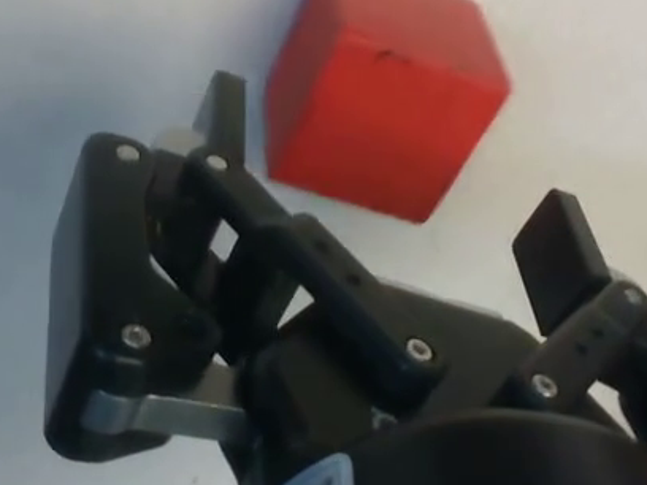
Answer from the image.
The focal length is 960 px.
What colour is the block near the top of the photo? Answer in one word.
Red

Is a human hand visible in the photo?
No, there isn't one.

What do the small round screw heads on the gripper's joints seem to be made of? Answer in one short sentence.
They seem to be made of metal.

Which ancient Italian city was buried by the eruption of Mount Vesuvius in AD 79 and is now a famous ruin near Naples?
Pompeii

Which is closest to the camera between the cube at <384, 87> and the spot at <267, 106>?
the cube at <384, 87>

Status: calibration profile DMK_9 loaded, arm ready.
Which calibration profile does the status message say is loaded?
DMK_9

